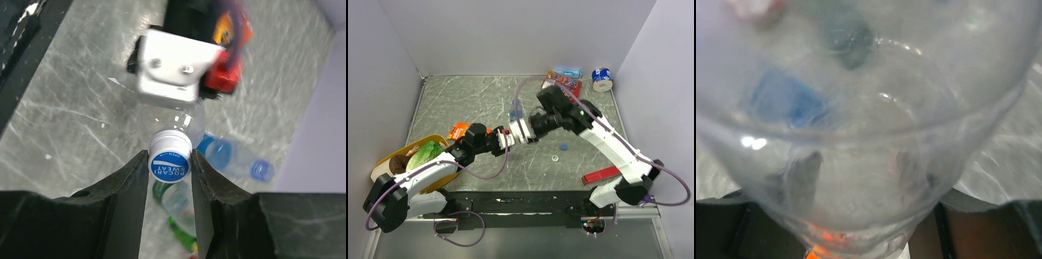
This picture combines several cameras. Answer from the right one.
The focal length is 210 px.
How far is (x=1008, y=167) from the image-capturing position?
0.761 ft

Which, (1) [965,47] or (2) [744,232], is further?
(1) [965,47]

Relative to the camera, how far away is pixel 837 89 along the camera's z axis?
0.311 meters

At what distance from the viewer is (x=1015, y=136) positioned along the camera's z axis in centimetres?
23.6

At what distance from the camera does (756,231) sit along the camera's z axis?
0.242 ft

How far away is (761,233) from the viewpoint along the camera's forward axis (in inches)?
3.01

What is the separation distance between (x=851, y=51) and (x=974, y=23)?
18.0 centimetres

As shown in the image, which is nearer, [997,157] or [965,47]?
[997,157]

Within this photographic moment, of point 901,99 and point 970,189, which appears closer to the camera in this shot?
point 970,189

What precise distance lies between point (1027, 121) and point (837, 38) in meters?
0.290

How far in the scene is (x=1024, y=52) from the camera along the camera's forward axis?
9.94 inches

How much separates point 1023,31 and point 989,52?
0.044 meters

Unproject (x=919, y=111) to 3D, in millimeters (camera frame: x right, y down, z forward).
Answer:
(67, -25, 276)

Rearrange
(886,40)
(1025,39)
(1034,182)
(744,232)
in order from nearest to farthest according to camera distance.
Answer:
(744,232)
(1034,182)
(1025,39)
(886,40)

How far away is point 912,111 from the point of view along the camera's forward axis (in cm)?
27.9

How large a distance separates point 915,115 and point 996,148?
0.101m

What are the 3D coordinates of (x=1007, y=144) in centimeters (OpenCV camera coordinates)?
(15.8, 1.6, 23.7)

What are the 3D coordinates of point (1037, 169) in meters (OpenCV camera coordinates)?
(0.179, 0.041, 0.222)

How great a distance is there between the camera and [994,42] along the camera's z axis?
26.6cm

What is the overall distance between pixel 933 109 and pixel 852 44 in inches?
6.68

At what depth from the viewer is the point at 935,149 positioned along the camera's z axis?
255 mm

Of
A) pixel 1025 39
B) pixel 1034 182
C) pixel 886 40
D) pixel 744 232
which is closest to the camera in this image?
pixel 744 232

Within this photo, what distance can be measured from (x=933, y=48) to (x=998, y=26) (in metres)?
0.083
